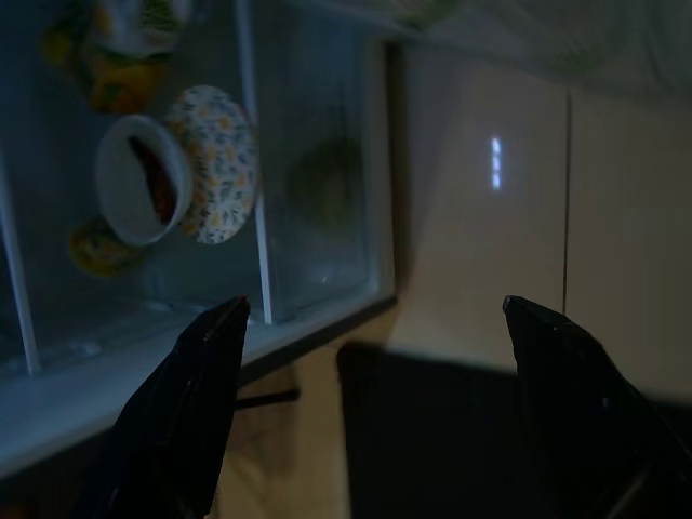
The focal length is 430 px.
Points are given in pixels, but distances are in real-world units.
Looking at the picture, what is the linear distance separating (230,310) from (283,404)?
0.916 meters

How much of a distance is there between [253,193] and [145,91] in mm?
213

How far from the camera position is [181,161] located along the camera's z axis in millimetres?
521

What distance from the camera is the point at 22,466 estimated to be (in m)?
0.293

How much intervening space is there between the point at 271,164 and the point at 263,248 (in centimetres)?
9.6

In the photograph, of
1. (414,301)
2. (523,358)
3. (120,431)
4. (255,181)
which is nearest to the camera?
(120,431)

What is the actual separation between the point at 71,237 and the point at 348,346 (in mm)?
499

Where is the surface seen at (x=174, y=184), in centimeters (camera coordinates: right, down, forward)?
(-21.7, -9.6, 54.3)

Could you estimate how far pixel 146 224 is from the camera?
1.788 ft

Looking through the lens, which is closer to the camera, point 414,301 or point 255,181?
point 255,181

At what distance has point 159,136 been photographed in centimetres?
51.7

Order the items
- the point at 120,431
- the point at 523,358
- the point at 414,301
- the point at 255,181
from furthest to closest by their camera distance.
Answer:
1. the point at 414,301
2. the point at 255,181
3. the point at 523,358
4. the point at 120,431

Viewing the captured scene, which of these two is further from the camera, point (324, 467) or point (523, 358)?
point (324, 467)

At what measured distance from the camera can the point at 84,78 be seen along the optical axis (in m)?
0.514

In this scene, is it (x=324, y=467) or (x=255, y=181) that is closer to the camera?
(x=255, y=181)

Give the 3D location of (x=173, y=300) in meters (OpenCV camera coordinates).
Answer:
(-0.249, 0.057, 0.620)

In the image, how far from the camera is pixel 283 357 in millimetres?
502

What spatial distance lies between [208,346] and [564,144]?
62.6 centimetres

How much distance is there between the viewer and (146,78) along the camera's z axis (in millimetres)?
529

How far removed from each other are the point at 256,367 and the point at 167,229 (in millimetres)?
191

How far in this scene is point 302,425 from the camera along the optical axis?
0.940 m

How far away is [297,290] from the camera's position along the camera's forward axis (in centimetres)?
55.2

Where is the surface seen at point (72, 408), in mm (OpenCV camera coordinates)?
(-226, 122, 353)
